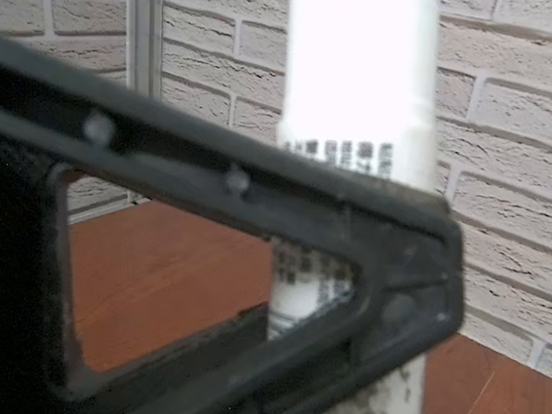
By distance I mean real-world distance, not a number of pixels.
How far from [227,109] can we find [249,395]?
69.4cm

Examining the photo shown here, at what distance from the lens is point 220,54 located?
723mm

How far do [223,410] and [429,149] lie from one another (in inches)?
1.70

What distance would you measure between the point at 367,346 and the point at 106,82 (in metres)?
0.042

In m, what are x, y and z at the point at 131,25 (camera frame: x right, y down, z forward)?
(-0.195, -0.235, 0.762)

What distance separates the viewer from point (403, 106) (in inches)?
2.80

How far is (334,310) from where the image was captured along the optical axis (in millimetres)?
67

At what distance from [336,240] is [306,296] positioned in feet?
0.037

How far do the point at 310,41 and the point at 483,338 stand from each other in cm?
56.6

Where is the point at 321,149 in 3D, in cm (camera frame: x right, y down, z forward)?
(0.7, -0.7, 7.2)

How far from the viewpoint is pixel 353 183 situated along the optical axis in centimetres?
6.4

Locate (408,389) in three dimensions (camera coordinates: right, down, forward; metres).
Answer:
(0.019, 0.025, 0.073)

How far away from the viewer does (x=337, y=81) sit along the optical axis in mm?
72

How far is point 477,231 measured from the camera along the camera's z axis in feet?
1.804

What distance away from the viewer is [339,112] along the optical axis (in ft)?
0.234

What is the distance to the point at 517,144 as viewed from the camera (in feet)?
1.668

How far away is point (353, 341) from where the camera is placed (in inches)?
2.57
